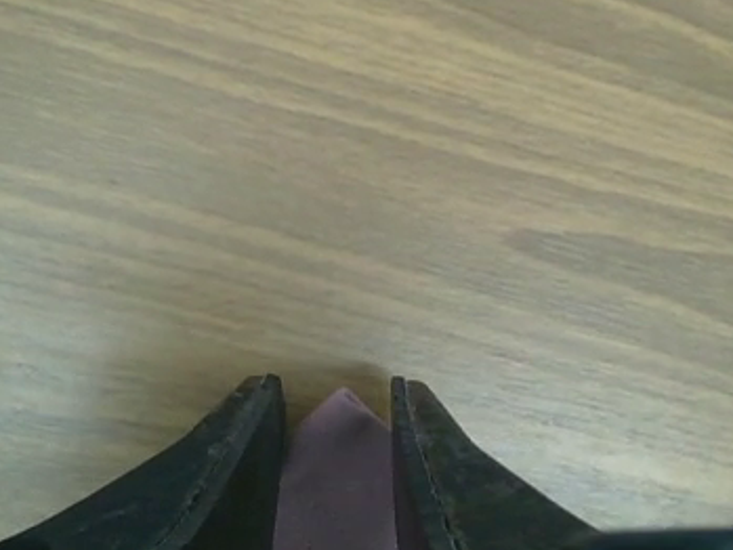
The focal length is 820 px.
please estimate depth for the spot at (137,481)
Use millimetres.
95 millimetres
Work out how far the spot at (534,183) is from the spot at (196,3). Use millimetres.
74 millimetres
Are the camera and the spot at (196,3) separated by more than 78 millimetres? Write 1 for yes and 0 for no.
1
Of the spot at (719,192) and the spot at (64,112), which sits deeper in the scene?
The spot at (719,192)
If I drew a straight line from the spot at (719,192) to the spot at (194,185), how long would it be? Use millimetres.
108 millimetres
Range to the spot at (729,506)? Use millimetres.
169 millimetres
